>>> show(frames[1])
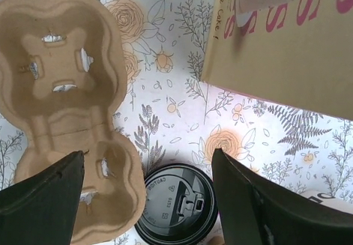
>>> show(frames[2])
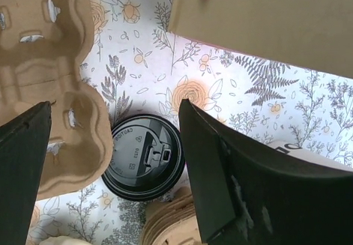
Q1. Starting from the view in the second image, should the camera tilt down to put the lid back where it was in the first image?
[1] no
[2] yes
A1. [1] no

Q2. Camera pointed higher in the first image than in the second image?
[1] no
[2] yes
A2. [2] yes

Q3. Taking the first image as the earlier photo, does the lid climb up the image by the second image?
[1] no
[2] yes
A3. [2] yes

